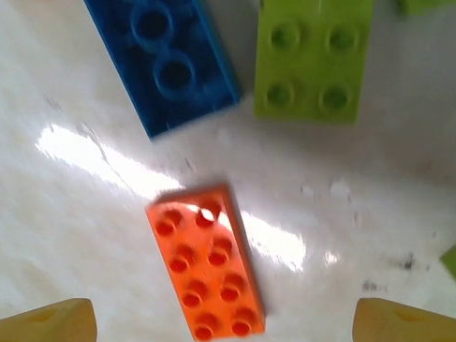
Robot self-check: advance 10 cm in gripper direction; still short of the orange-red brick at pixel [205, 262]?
nope
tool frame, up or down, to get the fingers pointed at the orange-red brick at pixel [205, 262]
down
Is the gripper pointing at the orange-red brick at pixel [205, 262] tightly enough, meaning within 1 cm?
nope
